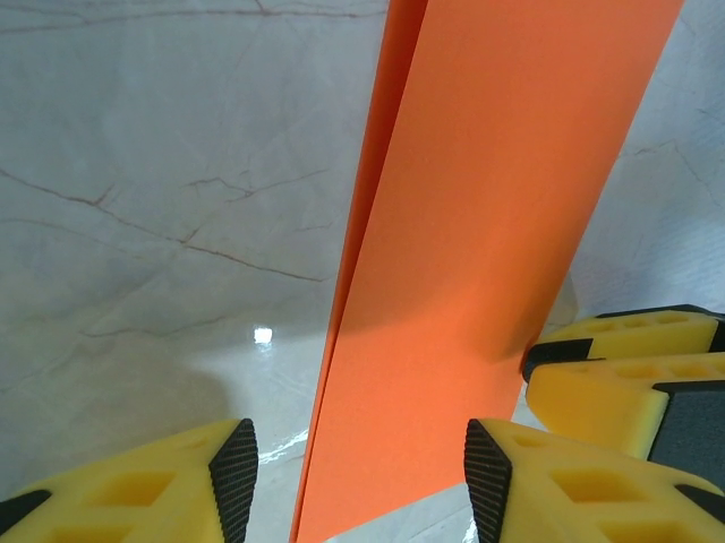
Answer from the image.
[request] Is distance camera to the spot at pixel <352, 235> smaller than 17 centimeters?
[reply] Yep
